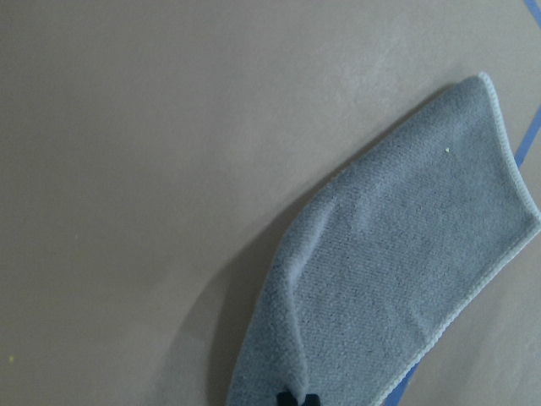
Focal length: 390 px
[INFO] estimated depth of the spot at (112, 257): 17.2 centimeters
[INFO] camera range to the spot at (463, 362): 26.6 centimeters
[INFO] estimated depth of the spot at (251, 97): 19.6 centimeters
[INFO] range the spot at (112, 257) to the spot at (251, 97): 10.0 centimeters
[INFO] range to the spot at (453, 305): 25.1 centimeters
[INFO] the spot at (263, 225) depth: 20.2 centimeters
